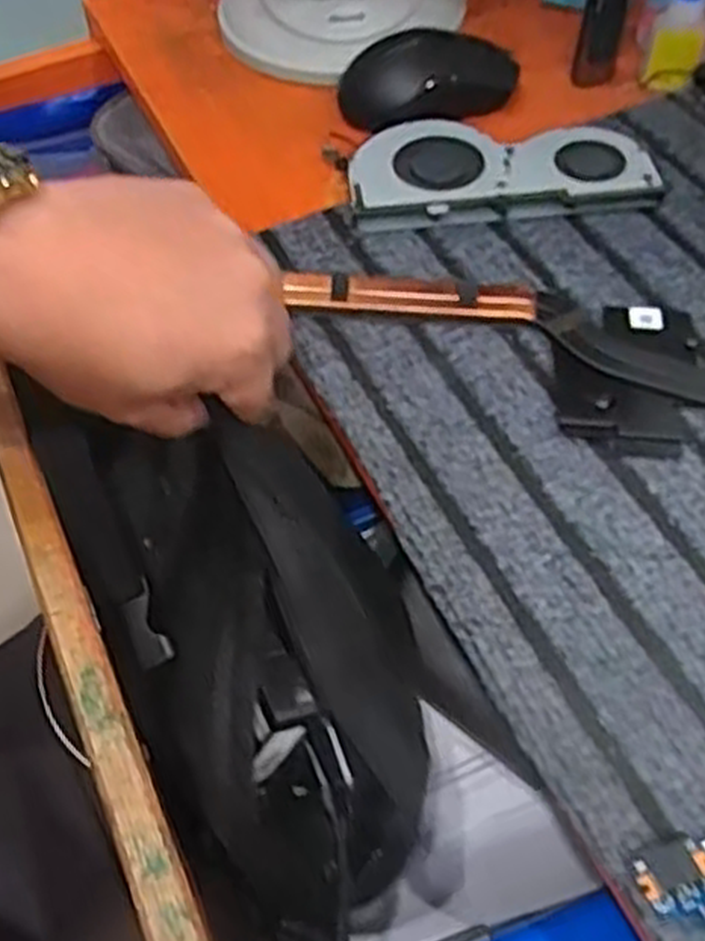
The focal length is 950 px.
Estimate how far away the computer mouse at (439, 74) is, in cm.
53.6
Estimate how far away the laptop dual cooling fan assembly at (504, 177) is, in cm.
49.5
